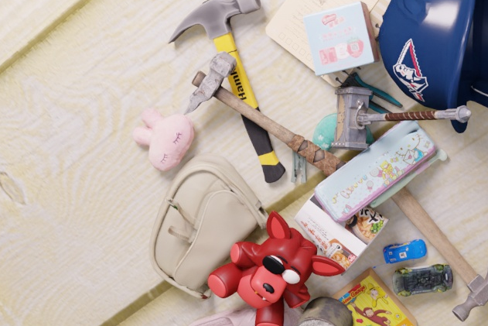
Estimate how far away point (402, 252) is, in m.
1.19
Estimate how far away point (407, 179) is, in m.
1.17
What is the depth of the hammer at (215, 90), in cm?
116.5
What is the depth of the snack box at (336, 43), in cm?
109.5
